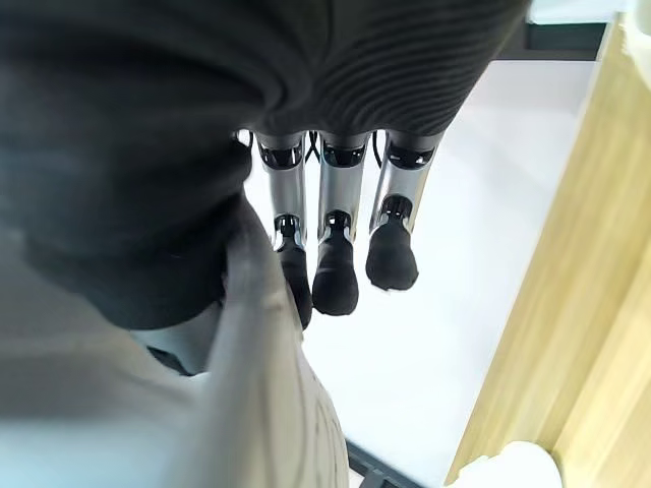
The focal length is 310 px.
I need the depth offset of pixel (629,126) relative to pixel (278,170), please. I need it in inches. Roughly is fine. Number only.

5

What's the camera's distance to pixel (505,141) in inches? Roughly is fine. Number only.

13

For pixel (349,66) and pixel (350,176), whose distance to the camera is larger?

pixel (350,176)

What depth would a depth sensor at the camera report for pixel (295,319) in inches? Roughly is fine. Number only.

3

